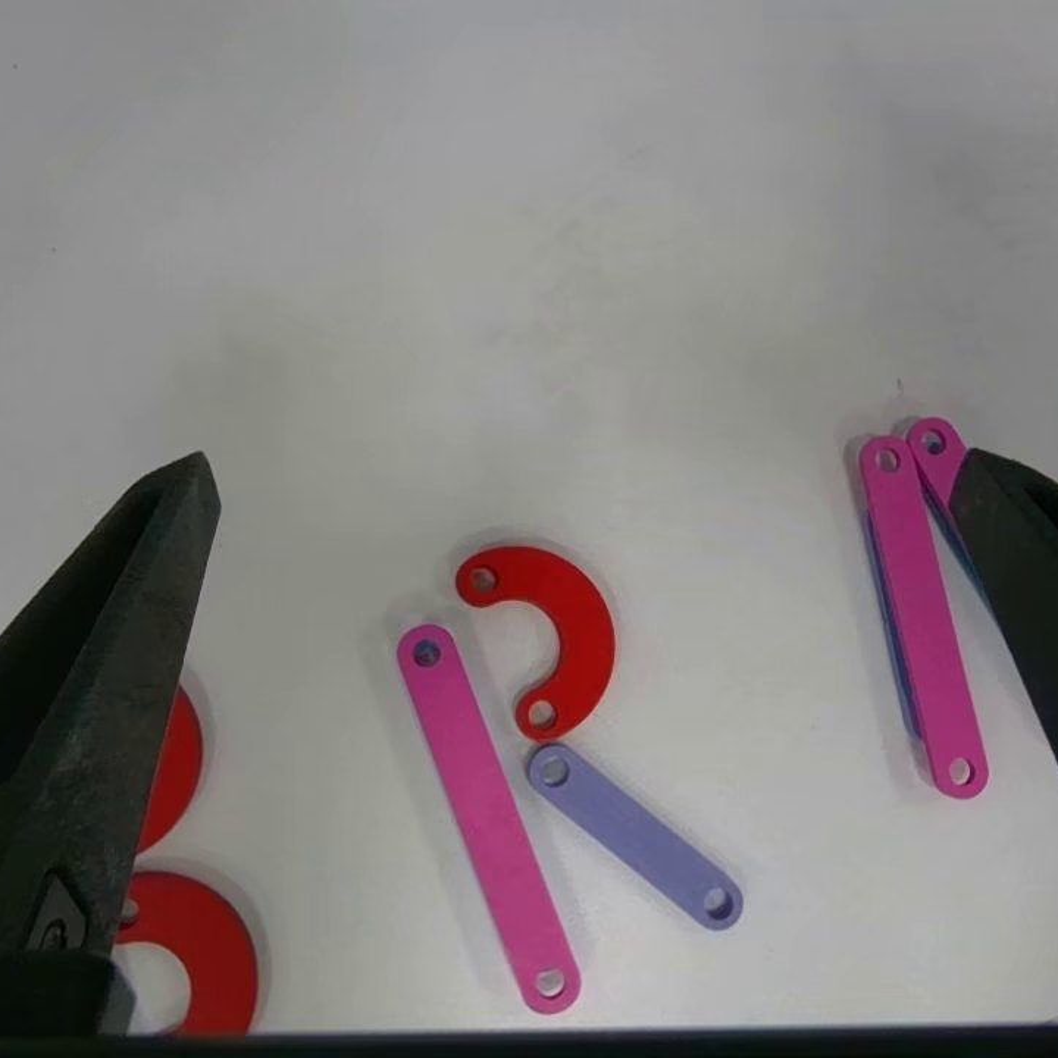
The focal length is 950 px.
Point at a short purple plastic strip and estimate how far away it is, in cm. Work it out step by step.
Location: (563, 776)
Edge pixels: (533, 754), (737, 919)
Apparent size = √((737 − 533)² + (919 − 754)²) = 262 px
Physical size ≈ 8.9 cm
Distance from the camera = focal length × physical size ÷ apparent size = 950 × 8.9 ÷ 262 = 32.3 cm
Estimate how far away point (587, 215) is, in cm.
36.0
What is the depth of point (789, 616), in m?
0.342
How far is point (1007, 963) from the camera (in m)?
0.329
